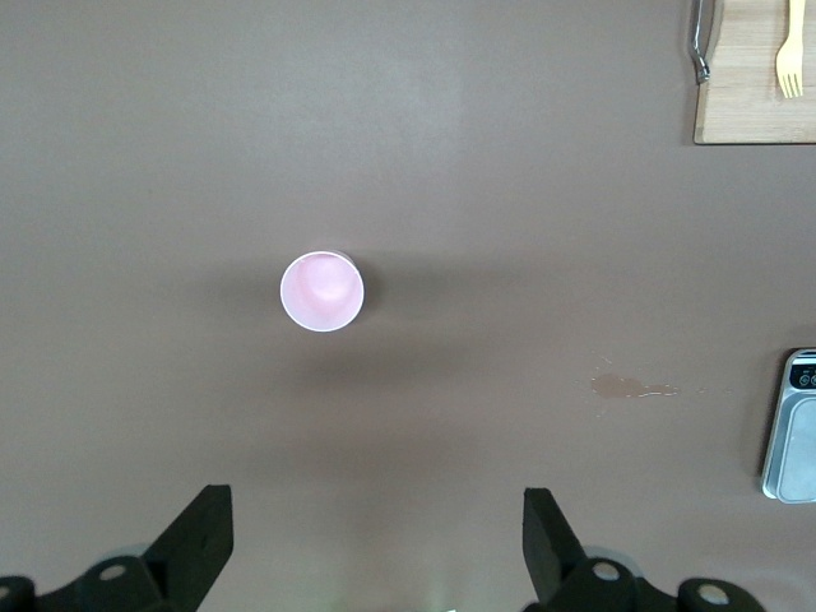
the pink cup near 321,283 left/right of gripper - Left.
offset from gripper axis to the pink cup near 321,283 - Left 9 cm; up 6 cm.
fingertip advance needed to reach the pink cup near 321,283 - 37 cm.
